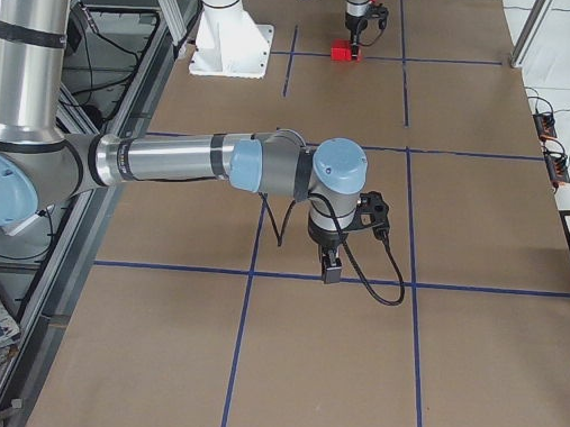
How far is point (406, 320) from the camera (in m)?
0.96
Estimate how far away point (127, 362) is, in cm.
91.0
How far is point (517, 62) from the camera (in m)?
1.42
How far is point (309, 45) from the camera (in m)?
1.51
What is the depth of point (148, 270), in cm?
103.1
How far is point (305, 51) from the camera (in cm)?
149.1
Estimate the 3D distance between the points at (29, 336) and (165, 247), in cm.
109.3
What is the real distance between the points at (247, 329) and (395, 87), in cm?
86.9
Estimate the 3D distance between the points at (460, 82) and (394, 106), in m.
0.26
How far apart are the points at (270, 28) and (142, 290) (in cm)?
98.9
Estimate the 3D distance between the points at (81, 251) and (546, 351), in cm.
193.8
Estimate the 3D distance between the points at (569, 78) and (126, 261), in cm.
160.8
